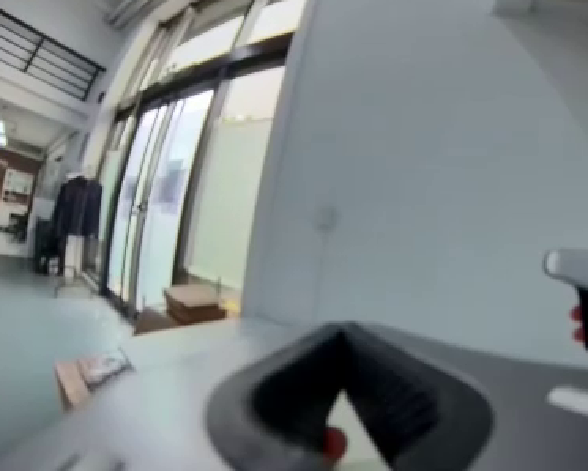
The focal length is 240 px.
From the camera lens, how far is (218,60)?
1877 mm

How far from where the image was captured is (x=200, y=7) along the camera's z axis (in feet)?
9.046

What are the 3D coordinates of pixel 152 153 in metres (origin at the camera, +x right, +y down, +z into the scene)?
(-1.551, -0.834, 2.344)

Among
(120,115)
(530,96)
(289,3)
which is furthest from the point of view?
(120,115)

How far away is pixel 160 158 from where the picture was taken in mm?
2275

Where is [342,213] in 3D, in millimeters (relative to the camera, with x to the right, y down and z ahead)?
(199, -89, 955)

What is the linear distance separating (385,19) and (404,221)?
1115 millimetres

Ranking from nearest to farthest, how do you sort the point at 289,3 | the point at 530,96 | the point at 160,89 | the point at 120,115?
1. the point at 530,96
2. the point at 289,3
3. the point at 160,89
4. the point at 120,115

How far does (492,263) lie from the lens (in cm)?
65.5

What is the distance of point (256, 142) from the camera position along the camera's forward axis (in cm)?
165.7

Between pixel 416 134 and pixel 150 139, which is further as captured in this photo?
pixel 150 139

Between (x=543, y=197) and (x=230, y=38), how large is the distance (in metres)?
3.090

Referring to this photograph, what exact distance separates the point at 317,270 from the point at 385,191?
426 mm

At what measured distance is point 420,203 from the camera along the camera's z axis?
0.800 meters

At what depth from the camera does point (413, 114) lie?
2.707 ft

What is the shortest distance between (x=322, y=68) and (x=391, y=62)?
37.2cm

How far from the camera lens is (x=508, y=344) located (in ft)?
1.957

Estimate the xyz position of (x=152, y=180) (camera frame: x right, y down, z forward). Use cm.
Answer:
(-146.5, -52.7, 228.0)

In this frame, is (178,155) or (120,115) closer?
(178,155)

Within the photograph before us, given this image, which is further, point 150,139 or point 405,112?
point 150,139

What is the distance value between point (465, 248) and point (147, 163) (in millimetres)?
2877

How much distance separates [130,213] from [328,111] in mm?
2389

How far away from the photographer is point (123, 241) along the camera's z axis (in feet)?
8.011
